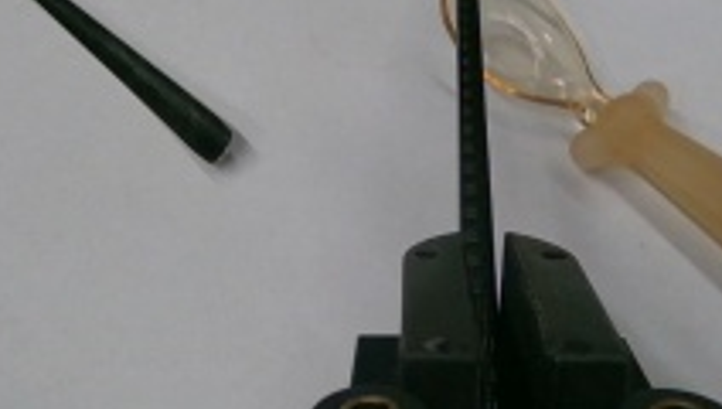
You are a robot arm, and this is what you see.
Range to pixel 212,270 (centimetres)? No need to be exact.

17 centimetres.

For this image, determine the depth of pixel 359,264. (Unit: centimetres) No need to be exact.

16 centimetres.

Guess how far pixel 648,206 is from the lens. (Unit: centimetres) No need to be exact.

16 centimetres.

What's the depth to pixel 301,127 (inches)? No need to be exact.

7 inches.

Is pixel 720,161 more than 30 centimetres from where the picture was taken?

No.

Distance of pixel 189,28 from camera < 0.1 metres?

No.

